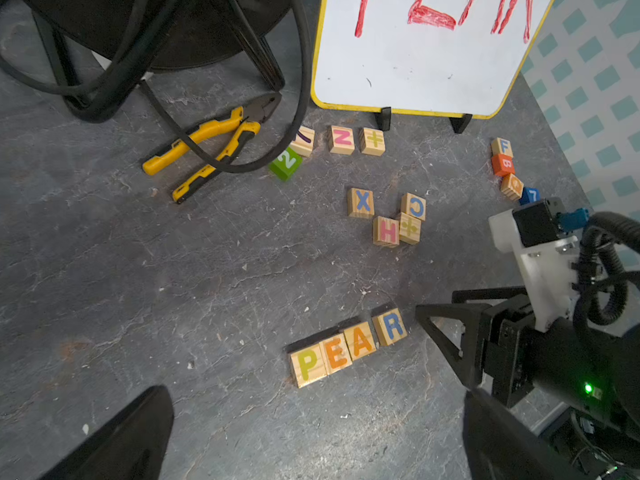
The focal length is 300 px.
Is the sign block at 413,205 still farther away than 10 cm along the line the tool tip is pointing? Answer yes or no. Yes
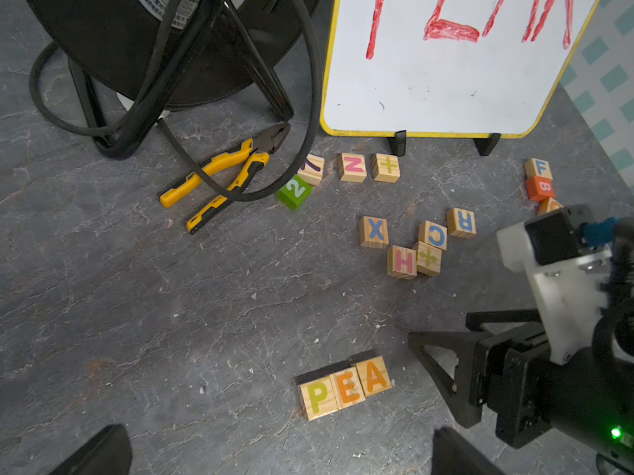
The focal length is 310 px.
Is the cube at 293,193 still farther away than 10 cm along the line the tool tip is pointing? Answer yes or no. Yes
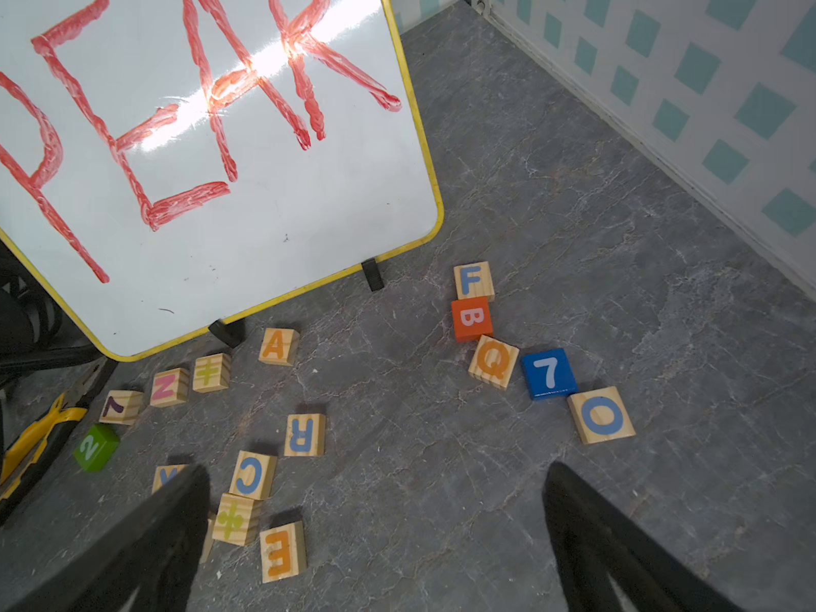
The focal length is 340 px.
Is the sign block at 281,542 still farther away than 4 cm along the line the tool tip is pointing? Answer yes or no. Yes
